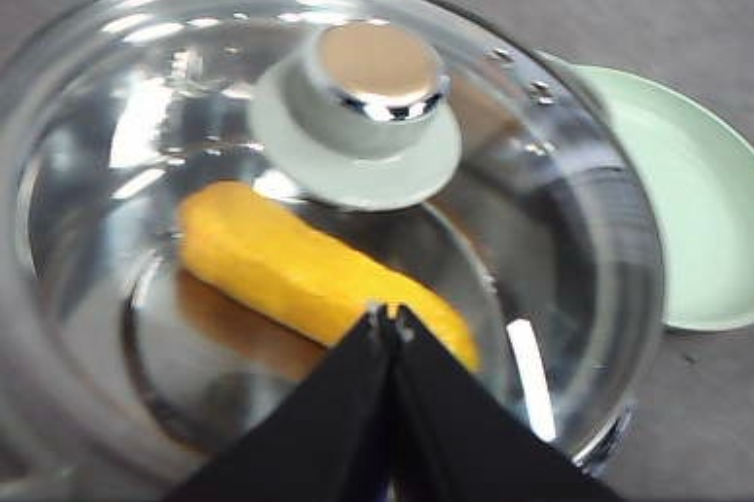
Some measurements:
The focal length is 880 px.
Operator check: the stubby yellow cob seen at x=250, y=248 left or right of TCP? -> left
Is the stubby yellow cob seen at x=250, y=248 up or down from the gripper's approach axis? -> down
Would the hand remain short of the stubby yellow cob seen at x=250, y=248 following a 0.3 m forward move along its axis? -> nope
